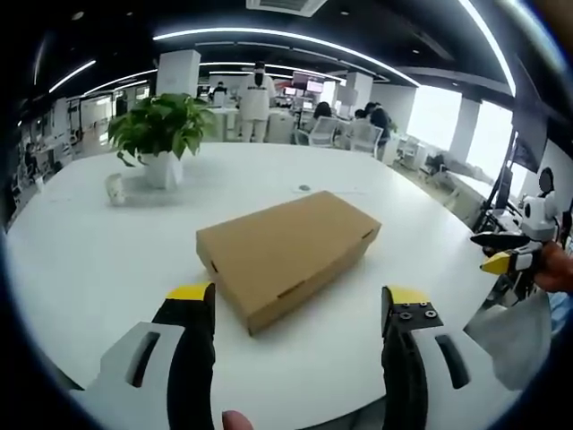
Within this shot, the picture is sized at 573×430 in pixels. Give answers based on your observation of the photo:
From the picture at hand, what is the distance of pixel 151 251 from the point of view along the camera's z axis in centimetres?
30.2

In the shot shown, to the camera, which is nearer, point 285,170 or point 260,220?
point 260,220

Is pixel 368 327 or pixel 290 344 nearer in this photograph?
pixel 290 344

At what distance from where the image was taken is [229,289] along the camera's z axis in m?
0.191

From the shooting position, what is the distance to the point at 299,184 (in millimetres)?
659

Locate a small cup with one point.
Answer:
[115,189]

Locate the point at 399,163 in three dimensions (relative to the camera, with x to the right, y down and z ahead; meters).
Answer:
(2.830, -1.188, 4.474)

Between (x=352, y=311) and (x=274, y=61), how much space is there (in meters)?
6.986

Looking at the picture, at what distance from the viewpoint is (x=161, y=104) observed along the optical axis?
337 millimetres

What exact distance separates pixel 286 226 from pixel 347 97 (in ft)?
13.573

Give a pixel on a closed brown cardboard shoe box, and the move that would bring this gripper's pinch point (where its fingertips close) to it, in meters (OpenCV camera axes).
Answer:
(286,253), offset (-0.008, 0.012, 0.127)

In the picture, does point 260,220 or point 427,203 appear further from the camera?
point 427,203

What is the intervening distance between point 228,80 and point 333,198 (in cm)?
681.1

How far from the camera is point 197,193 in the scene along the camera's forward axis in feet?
1.669

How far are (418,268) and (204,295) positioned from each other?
0.458m

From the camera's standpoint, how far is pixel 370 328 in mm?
245

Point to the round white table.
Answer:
[98, 260]

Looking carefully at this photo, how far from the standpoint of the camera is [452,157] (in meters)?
3.352

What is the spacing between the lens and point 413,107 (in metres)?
4.427

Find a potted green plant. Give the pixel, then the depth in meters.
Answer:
(159, 134), 0.393 meters

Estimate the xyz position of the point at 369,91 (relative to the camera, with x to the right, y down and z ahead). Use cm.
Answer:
(255.4, -396.0, 527.6)
